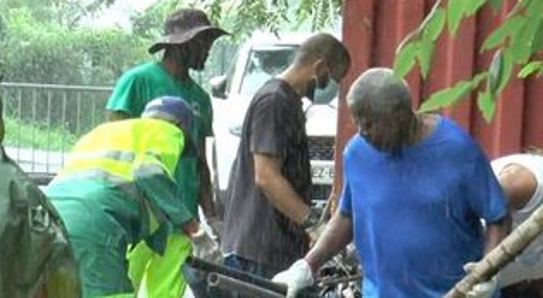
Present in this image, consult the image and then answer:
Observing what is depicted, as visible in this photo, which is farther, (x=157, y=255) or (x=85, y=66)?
(x=85, y=66)

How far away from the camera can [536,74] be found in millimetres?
9566

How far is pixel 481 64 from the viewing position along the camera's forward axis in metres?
9.96

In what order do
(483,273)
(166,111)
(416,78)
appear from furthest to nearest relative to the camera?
(416,78) → (166,111) → (483,273)

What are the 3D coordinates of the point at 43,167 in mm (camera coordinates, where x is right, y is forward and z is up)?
(-2852, 23554, -238)

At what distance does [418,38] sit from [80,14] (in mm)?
36945

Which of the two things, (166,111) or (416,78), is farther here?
(416,78)

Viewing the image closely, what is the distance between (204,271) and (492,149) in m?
2.45

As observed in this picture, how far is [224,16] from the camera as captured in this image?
14263 millimetres

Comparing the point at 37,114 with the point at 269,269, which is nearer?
the point at 269,269

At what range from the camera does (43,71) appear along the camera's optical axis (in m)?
35.2

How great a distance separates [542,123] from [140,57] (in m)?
27.1

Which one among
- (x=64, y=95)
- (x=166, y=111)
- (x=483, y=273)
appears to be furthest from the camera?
(x=64, y=95)

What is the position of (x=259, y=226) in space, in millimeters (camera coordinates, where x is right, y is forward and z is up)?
(-60, 9407, -388)

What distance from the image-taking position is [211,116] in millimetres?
10513

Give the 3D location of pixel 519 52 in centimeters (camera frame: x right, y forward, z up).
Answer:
(39, 294, 15)

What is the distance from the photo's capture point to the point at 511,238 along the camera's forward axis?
6.57 metres

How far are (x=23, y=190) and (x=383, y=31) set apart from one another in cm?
468

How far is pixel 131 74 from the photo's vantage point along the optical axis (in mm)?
9858

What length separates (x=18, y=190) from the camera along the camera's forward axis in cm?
603

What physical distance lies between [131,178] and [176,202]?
0.72 ft

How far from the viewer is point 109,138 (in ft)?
26.9

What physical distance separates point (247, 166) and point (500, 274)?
7.24 ft
